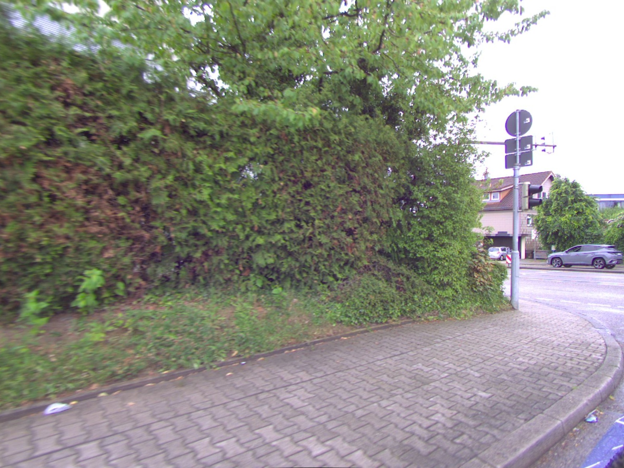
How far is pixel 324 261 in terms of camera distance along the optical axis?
531cm

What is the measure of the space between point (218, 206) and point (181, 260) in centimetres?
106

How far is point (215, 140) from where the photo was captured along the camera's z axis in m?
4.49

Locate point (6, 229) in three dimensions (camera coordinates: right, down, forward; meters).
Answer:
(-2.54, -0.03, 3.26)

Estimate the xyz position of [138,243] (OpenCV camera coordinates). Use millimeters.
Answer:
(-1804, 91, 4064)

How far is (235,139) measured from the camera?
4.59 meters

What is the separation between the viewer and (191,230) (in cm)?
443

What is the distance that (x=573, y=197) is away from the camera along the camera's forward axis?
33848mm

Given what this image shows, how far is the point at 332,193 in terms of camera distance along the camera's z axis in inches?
200

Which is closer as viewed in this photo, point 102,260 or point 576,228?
point 102,260

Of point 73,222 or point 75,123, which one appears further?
point 75,123

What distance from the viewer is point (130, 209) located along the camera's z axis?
3.92 meters

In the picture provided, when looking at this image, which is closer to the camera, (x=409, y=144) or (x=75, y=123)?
(x=75, y=123)

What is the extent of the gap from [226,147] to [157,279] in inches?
72.5

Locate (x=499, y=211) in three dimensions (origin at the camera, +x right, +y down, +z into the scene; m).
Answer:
(21.97, -2.47, 44.95)

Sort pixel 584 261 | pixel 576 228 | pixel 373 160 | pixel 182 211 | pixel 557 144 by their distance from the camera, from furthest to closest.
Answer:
1. pixel 576 228
2. pixel 584 261
3. pixel 557 144
4. pixel 373 160
5. pixel 182 211

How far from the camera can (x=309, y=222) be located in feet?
16.4

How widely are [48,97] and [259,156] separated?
2132 mm

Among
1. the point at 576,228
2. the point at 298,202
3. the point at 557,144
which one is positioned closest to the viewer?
the point at 298,202

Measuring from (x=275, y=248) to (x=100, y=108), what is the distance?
95.1 inches

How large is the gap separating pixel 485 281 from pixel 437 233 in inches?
83.0

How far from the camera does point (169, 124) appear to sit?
4129 millimetres

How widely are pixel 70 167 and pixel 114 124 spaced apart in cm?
56
